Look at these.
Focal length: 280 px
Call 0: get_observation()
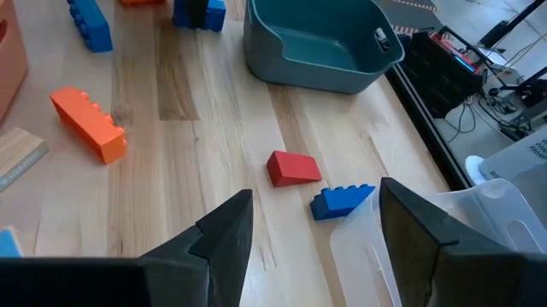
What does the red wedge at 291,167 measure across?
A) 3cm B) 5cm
A
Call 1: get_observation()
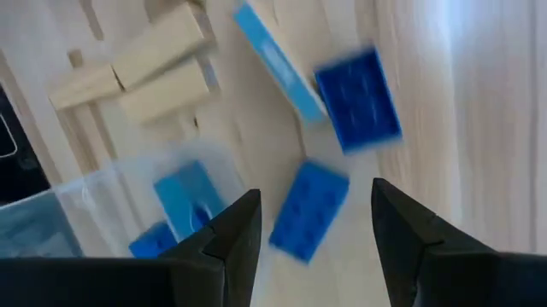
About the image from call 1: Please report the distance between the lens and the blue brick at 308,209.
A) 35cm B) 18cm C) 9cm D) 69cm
B
